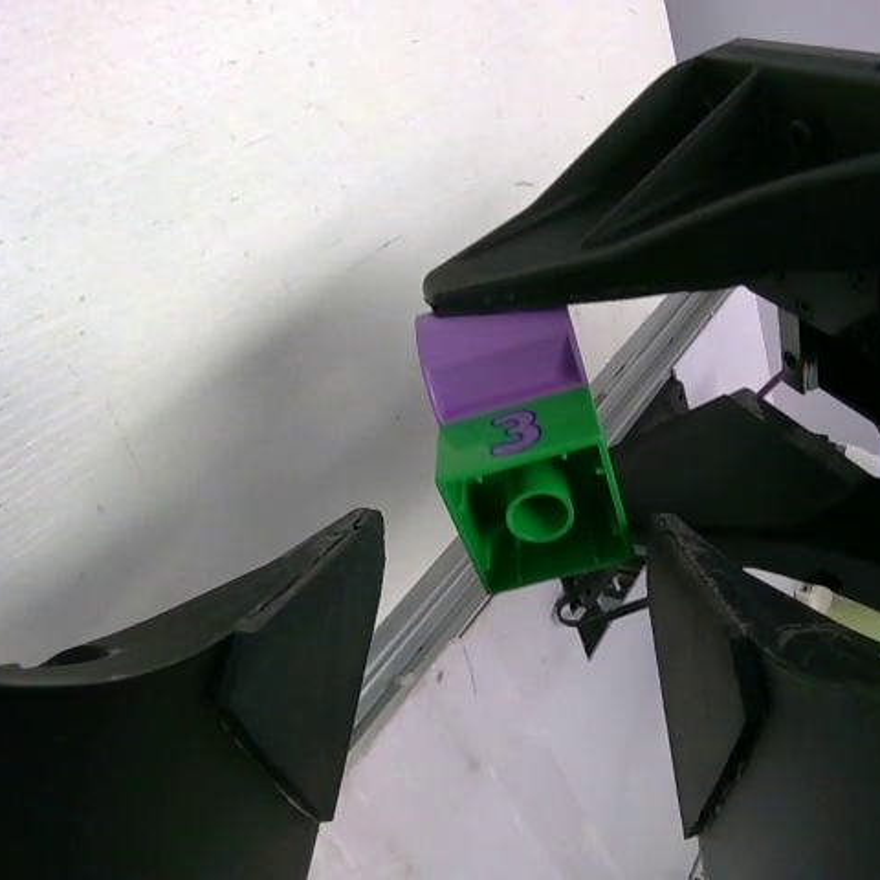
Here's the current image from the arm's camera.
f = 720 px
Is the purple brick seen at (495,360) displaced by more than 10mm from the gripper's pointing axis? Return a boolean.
True
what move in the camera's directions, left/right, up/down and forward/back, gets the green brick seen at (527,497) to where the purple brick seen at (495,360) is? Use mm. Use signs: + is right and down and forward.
[-6, -27, 7]
